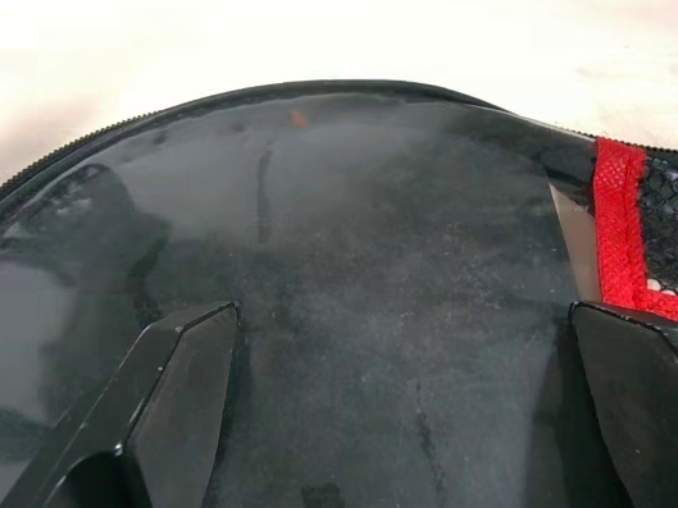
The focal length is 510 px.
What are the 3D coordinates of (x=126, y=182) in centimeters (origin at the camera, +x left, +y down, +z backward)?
(5.8, -2.0, -14.2)

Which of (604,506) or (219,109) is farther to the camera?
(219,109)

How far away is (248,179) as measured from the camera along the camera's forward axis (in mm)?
138

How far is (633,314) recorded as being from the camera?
8.5cm

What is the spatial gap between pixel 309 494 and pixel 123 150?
11.1 centimetres

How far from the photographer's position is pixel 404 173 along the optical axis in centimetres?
13.3

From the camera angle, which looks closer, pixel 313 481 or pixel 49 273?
pixel 313 481

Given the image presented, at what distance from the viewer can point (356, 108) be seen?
148 millimetres

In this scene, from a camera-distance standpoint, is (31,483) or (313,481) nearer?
(31,483)

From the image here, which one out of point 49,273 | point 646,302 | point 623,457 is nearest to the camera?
point 623,457

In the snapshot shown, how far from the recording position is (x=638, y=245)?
110 millimetres

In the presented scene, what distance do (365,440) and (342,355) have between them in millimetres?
18

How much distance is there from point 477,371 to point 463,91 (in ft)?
0.372

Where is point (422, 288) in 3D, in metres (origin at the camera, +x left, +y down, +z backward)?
(-0.019, 0.008, -0.112)

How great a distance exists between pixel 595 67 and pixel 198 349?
173mm

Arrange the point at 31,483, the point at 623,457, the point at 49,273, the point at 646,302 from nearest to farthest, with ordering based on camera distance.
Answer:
the point at 31,483 → the point at 623,457 → the point at 646,302 → the point at 49,273

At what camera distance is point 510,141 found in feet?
0.439

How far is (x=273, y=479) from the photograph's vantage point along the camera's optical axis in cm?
9.1

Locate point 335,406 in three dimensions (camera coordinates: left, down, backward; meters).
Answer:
(0.001, 0.030, -0.098)

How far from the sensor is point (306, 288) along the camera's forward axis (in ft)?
0.379

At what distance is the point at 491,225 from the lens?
4.74 inches
